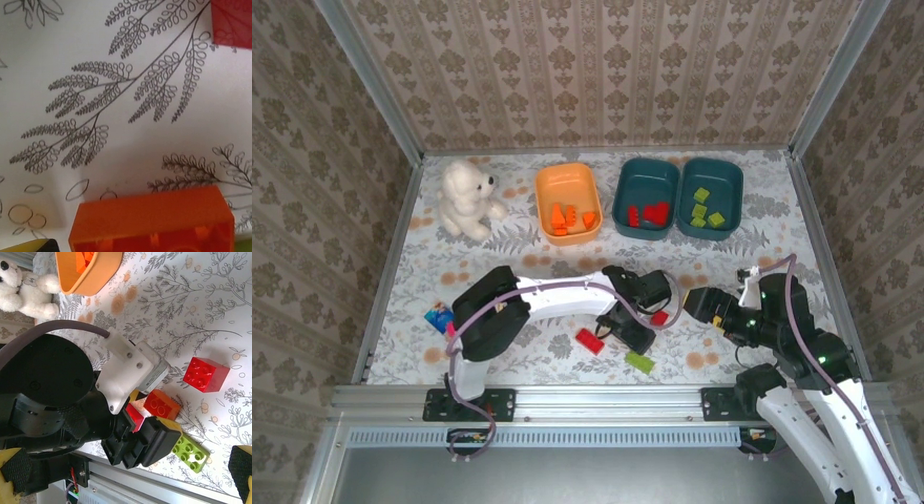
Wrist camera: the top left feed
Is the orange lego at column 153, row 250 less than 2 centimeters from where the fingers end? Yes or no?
Yes.
